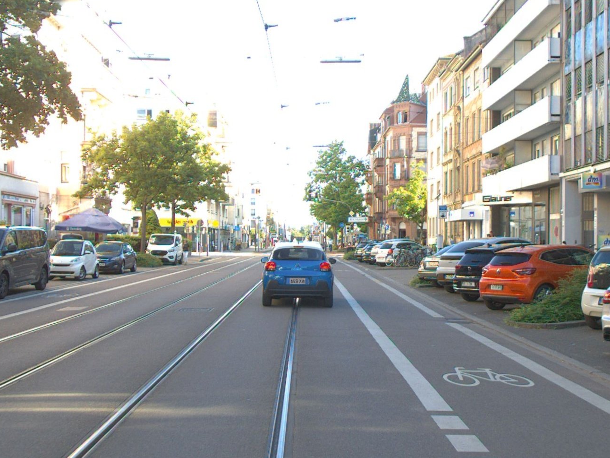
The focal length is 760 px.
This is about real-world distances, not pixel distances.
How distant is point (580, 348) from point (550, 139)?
31.2 metres

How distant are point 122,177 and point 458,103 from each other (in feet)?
97.8

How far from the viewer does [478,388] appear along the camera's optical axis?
8085 mm

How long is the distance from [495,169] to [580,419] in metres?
42.8

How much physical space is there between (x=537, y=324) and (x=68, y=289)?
1668 centimetres

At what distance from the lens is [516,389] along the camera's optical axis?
8.11 metres

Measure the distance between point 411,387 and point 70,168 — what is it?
163 feet

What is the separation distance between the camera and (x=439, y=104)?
7078 centimetres

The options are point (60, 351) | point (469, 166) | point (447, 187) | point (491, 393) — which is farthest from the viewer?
point (447, 187)

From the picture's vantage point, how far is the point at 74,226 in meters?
50.0

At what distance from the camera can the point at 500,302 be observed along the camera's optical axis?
17751mm

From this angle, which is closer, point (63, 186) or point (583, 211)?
point (583, 211)

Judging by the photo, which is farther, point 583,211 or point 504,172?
point 504,172

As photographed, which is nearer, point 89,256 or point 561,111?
point 89,256

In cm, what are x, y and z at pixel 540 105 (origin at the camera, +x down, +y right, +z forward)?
(-598, 1195, 3838)

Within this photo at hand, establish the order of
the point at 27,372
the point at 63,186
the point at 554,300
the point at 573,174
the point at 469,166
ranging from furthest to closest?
the point at 469,166 > the point at 63,186 > the point at 573,174 > the point at 554,300 > the point at 27,372

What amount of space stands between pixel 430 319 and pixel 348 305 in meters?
3.12

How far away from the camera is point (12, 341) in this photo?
12.0 m

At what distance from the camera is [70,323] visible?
14400 millimetres

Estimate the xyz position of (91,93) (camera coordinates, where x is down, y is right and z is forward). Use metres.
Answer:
(-9.09, -15.03, 54.44)

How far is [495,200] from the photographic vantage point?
1787 inches

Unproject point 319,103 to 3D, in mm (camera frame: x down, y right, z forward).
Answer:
(-3932, 489, 25052)

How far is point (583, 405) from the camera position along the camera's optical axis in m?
7.29
